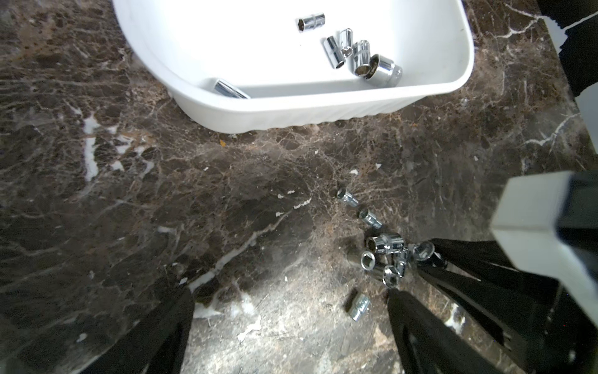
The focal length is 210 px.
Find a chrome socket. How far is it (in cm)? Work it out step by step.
Position in the image: (385, 73)
Edge pixels: (369, 66), (400, 79)
Apparent size = √((400 - 369)² + (79 - 66)²) = 34 px
Real size ≈ 3.2 cm
Depth = focal length · real size / apparent size = 210 · 3.2 / 34 = 19.8 cm
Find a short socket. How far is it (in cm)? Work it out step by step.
Position in the image: (333, 51)
Edge pixels: (326, 38), (340, 66)
Apparent size = √((340 - 326)² + (66 - 38)²) = 31 px
Real size ≈ 2.9 cm
Depth = focal length · real size / apparent size = 210 · 2.9 / 31 = 19.6 cm
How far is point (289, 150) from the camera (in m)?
0.176
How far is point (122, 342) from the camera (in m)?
0.060
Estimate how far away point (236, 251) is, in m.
0.149
